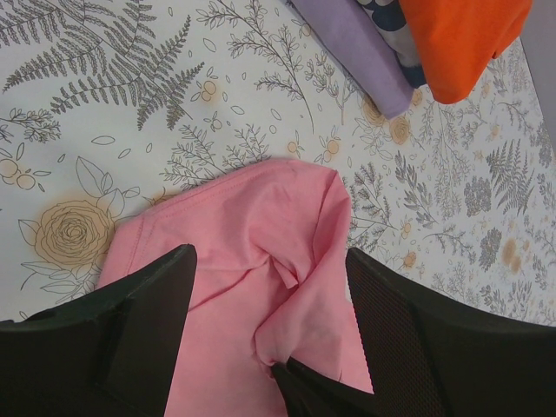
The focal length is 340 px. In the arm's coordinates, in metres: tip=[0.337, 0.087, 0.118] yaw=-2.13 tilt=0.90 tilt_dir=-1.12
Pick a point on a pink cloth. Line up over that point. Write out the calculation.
Pink cloth: at (265, 226)
Where the gripper would land: (190, 220)
Gap right in the image ≈ 0.052 m
Gap up in the image ≈ -0.008 m
Image right, in the arm's axes = (cos(yaw), sin(yaw)) = (cos(-2.13), sin(-2.13)) = (-0.531, -0.848)
Image up, in the arm's axes = (-sin(yaw), cos(yaw)) = (0.848, -0.531)
Move = gap right × image right + gap up × image up = 0.052 × (-0.531, -0.848) + (-0.008) × (0.848, -0.531) = (-0.034, -0.040) m
Target = tip + move = (0.337, 0.087) + (-0.034, -0.040) = (0.303, 0.047) m
Distance to move = √((-0.034)² + (-0.040)²) = 0.052 m
Lined up before moving (within 0.02 m)? 0.052 ≥ 0.02, so no
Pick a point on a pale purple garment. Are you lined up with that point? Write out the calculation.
Pale purple garment: at (340, 22)
Where the gripper would land: (190, 220)
Gap right in the image ≈ 0.110 m
Gap up in the image ≈ 0.139 m
Image right, in the arm's axes = (cos(yaw), sin(yaw)) = (cos(-2.13), sin(-2.13)) = (-0.531, -0.848)
Image up, in the arm's axes = (-sin(yaw), cos(yaw)) = (0.848, -0.531)
Move = gap right × image right + gap up × image up = 0.110 × (-0.531, -0.848) + 0.139 × (0.848, -0.531) = (0.059, -0.167) m
Target = tip + move = (0.337, 0.087) + (0.059, -0.167) = (0.396, -0.080) m
Distance to move = √(0.059² + (-0.167)²) = 0.177 m
Lined up (within 0.02 m)? 0.177 ≥ 0.02, so no
